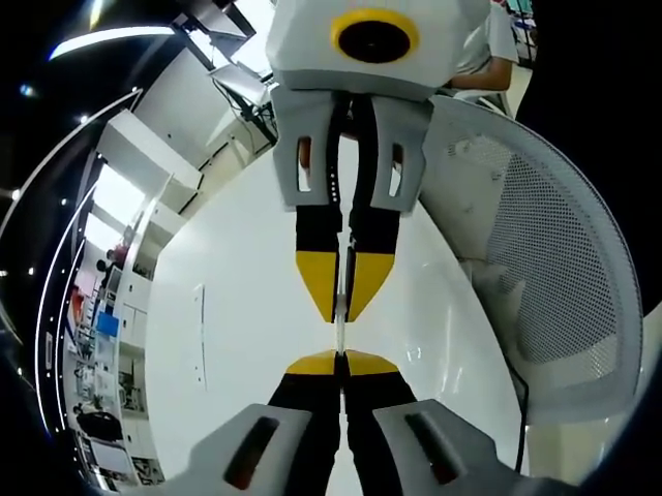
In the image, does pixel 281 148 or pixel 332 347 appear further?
pixel 332 347

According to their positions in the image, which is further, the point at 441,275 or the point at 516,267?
the point at 441,275

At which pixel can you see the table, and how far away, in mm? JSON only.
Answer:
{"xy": [238, 341], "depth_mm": 390}

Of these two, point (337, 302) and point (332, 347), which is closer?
point (337, 302)

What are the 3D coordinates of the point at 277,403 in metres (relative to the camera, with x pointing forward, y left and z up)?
(0.061, 0.021, -0.054)

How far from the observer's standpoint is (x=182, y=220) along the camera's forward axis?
9.040 feet

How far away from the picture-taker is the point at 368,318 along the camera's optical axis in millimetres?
298

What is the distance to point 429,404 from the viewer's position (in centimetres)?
5.3

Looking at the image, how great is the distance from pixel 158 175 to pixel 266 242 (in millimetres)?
3968

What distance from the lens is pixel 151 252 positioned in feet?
7.755

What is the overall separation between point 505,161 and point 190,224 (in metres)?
1.071

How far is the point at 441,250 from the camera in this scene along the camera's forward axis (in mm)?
291

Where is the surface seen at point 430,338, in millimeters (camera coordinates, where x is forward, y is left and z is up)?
(246, -118, -113)

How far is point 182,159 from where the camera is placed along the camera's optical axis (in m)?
3.140

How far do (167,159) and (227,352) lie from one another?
4.119 metres

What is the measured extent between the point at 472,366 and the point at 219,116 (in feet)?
15.821

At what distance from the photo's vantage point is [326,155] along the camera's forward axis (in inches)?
4.13

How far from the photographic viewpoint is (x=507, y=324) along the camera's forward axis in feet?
0.676

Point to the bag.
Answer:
(339,333)
